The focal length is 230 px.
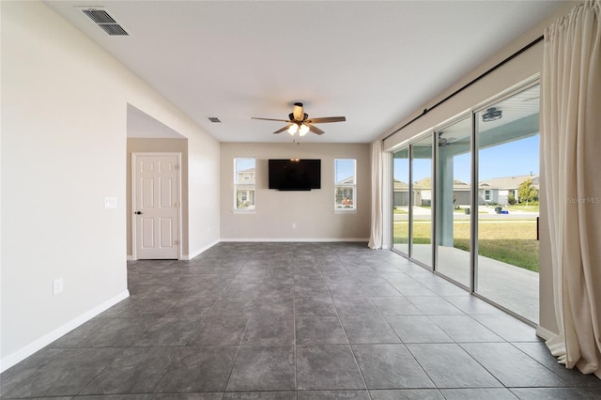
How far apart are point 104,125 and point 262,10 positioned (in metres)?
2.08

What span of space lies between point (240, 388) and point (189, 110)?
13.6 feet

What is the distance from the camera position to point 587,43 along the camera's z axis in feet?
5.26

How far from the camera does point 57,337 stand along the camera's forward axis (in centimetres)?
201

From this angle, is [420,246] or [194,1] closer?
[194,1]

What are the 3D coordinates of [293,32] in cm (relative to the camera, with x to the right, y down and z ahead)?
(-7, -156, 212)

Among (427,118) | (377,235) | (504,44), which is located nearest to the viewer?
(504,44)

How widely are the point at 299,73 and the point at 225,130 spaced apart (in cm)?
302

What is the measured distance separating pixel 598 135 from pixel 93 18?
409 centimetres

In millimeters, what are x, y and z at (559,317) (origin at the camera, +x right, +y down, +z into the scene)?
(2044, 931, 1802)

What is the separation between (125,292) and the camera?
112 inches

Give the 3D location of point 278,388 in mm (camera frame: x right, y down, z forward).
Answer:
(-144, 1228, 1487)

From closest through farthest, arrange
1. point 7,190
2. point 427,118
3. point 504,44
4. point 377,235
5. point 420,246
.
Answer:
1. point 7,190
2. point 504,44
3. point 427,118
4. point 420,246
5. point 377,235

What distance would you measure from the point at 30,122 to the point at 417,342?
3.63m

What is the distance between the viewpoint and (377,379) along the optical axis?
5.12 feet

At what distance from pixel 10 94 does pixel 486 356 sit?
4.11 metres

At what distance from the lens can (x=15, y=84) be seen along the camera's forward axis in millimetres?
1700

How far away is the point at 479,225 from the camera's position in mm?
2883

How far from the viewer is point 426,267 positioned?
4016mm

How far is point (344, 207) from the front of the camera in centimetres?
657

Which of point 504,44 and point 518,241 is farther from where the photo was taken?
point 518,241

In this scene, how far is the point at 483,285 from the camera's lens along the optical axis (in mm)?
2930

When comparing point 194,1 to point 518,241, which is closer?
point 194,1
